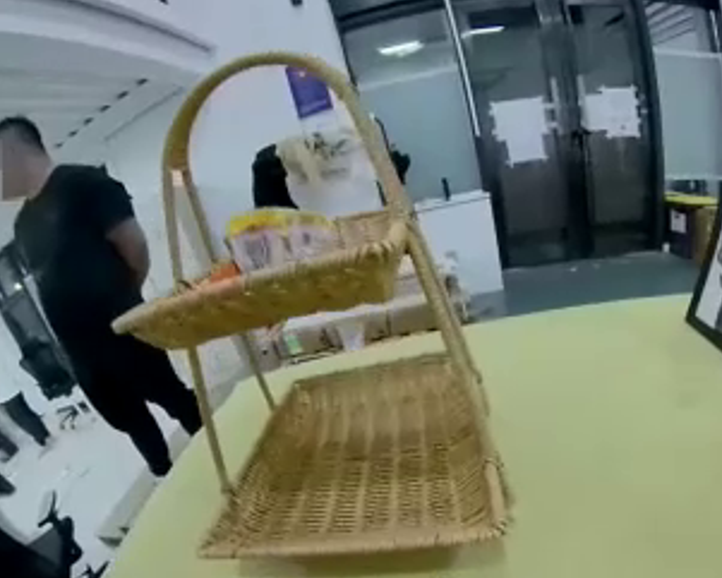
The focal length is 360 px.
How far away does the surface at (497,133) sit from the point where this was shot?
Answer:
308 centimetres
Report the depth value at the surface at (142,502).
Answer:
170 centimetres
In this picture, how far from the camera is the surface at (569,94)?
Answer:
286 centimetres
Distance of the surface at (464,147) from camera < 760 centimetres?
Answer:
yes
Depth estimate for the surface at (387,133), please.
Answer:
327 centimetres
The surface at (624,253): more than 600 centimetres from the lens or not?
Answer:
no
Compute the depth of the surface at (713,408) in camera coordinates.
Answer:
26 centimetres
Can you estimate how far the surface at (624,253) is from the surface at (387,133)?
Answer:
243 centimetres
